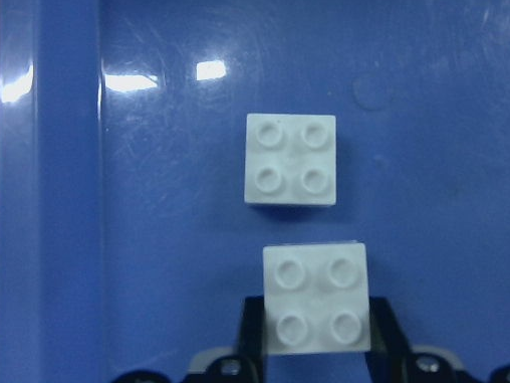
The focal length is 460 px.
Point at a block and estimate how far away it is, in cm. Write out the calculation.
Position in the image: (315, 283)
Edge pixels: (314, 245), (318, 352)
Size in the image = √((318 - 314)² + (352 - 245)²) = 107 px
True size ≈ 3.1 cm
Depth = focal length · true size / size in the image = 460 · 3.1 / 107 = 13.3 cm
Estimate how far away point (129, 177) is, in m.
0.179
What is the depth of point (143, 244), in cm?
17.5
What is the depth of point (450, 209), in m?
0.179
